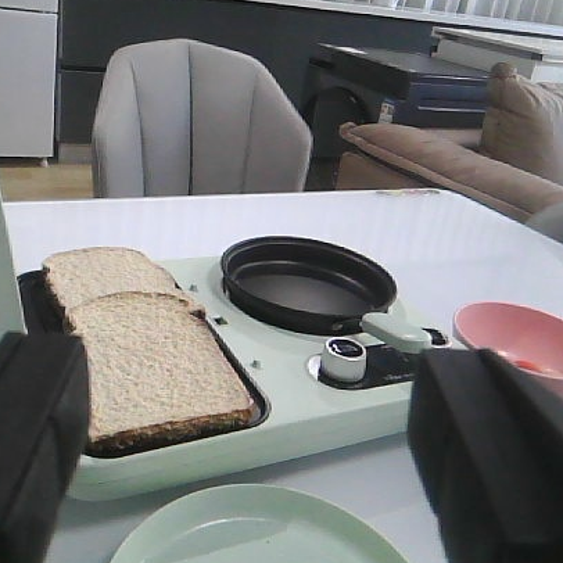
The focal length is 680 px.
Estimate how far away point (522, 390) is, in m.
0.09
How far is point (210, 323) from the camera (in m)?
0.56
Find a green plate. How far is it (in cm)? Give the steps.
Location: (254, 548)
Endpoints: (126, 536), (384, 536)
Size in the image = 384 - 126 = 258 px
Actual size: about 15.6 cm
Distance from the camera = focal length * actual size / size in the image = 680 * 15.6 / 258 = 41.1 cm
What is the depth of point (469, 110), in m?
2.44
